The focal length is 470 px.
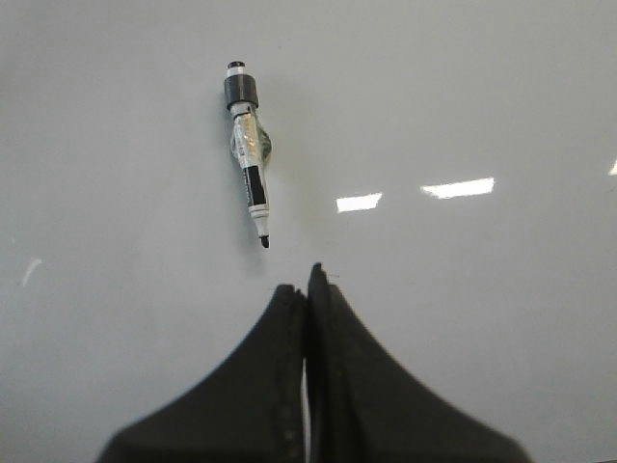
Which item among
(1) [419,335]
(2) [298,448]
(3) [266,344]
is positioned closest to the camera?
(2) [298,448]

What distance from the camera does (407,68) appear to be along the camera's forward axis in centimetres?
37.0

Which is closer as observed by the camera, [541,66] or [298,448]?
[298,448]

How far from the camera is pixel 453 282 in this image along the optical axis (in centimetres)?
35.4

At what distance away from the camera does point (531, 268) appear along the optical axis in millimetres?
352

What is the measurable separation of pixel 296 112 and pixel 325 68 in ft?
0.14

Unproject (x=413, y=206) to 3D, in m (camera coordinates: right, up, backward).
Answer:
(0.079, 0.002, -0.360)

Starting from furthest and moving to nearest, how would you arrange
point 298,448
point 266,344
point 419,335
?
point 419,335
point 266,344
point 298,448

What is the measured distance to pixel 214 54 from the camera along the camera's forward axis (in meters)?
0.37

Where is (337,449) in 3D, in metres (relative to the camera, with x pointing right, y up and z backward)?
(0.004, -0.035, -0.071)

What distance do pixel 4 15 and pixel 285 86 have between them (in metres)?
0.23

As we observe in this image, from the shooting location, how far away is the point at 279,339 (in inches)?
3.73

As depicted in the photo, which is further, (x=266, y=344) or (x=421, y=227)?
(x=421, y=227)

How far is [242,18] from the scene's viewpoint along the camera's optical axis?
377 mm

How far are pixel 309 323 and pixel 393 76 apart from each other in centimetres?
29.2

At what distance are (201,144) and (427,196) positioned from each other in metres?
0.18

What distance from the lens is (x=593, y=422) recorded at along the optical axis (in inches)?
13.46

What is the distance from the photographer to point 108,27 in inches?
14.77

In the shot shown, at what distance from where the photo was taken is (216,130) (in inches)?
14.47

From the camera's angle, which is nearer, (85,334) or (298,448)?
(298,448)

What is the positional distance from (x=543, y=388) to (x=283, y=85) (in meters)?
0.30

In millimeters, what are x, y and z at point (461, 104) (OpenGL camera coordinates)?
(117, 81, -366)

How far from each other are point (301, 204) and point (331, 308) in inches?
10.20
